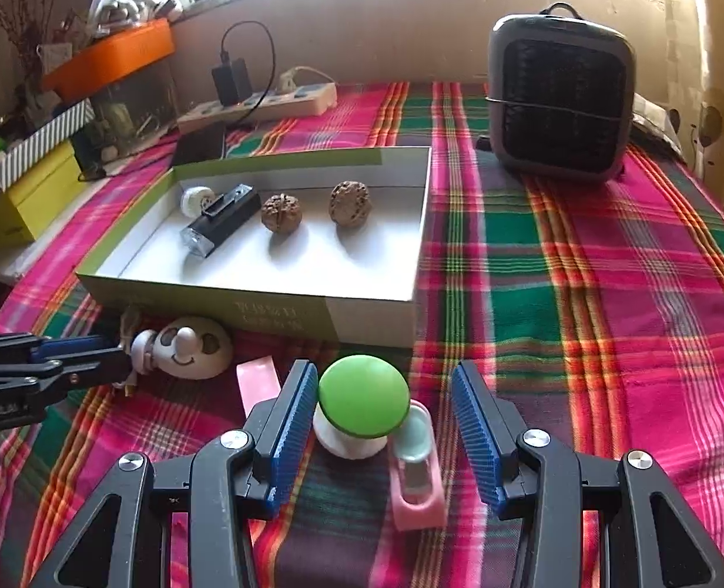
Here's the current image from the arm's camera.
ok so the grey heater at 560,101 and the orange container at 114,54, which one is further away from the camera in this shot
The orange container
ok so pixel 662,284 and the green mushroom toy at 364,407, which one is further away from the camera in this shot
Pixel 662,284
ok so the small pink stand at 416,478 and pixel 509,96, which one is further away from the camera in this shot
Pixel 509,96
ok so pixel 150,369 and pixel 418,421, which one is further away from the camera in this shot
Pixel 150,369
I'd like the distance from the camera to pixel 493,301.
18.6 cm
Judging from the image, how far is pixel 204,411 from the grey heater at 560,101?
30.2 cm
